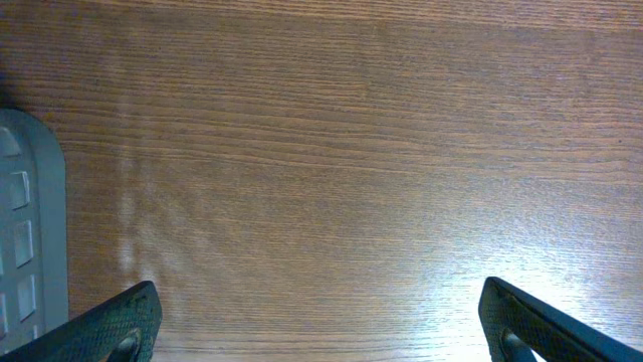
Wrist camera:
In the real scene, the spot at (342, 206) and the spot at (115, 229) are separated by 17.8 cm, point to point.
The spot at (454, 220) lies at roughly 25.0 cm from the camera.
The photo places the spot at (382, 38) at a depth of 22.6 cm.
From the lens, the spot at (227, 120) is about 23.7 cm away.
A string stretched from the spot at (454, 220) to the spot at (382, 38) would measure 14.4 cm.
Measured from the camera, the spot at (115, 229) is 25.2 cm away.
